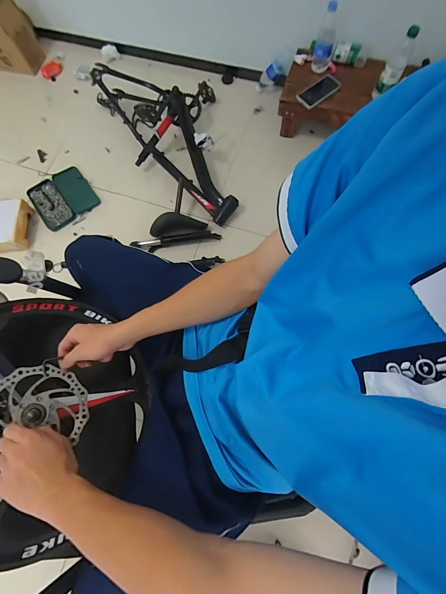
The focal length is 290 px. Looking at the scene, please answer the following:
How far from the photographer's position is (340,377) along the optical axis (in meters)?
0.267

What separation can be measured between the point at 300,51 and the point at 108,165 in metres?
0.944

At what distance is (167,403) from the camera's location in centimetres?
48.7

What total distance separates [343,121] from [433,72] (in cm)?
116.9

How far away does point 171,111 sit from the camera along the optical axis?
4.049 ft

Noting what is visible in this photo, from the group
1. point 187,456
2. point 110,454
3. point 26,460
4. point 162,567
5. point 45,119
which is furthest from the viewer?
point 45,119

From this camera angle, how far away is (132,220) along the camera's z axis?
123.2 centimetres

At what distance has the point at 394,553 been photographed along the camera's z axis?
0.652 feet

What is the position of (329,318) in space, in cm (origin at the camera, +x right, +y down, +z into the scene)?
(10.2, 2.1, 27.4)

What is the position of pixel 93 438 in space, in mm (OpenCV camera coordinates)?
(-233, 254, 515)

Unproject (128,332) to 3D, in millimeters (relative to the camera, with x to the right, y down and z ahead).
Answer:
(-149, 55, 452)

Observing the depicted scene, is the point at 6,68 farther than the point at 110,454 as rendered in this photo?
Yes

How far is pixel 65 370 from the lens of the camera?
19.02 inches

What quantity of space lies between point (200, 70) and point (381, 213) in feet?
5.243

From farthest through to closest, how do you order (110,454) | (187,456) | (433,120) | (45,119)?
(45,119) → (110,454) → (187,456) → (433,120)

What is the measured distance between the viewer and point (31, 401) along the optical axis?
1.500 feet

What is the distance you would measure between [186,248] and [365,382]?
3.213 ft

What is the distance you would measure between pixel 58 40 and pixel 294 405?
6.401ft

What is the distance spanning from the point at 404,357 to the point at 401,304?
0.133 ft

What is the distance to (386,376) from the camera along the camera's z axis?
0.751ft

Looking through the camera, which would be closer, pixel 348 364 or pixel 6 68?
pixel 348 364

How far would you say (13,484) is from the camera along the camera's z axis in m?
0.366

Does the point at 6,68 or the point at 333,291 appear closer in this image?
the point at 333,291
